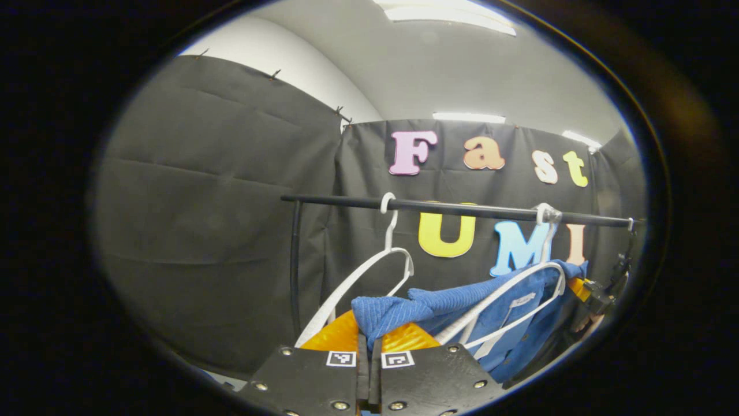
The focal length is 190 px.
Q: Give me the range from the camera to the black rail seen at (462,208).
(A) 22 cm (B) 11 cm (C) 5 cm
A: (A) 22 cm
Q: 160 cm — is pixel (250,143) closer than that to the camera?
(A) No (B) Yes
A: (B) Yes
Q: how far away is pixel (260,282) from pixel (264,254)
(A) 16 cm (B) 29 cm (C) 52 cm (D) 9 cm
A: (A) 16 cm
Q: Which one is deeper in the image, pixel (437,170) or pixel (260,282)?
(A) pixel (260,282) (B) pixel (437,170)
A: (B) pixel (437,170)
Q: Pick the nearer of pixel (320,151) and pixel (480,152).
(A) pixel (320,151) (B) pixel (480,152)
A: (B) pixel (480,152)
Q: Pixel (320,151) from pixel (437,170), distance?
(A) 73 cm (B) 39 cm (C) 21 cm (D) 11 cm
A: (A) 73 cm
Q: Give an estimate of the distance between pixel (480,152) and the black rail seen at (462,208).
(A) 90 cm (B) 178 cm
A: (A) 90 cm
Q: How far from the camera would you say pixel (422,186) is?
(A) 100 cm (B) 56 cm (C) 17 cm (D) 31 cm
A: (A) 100 cm
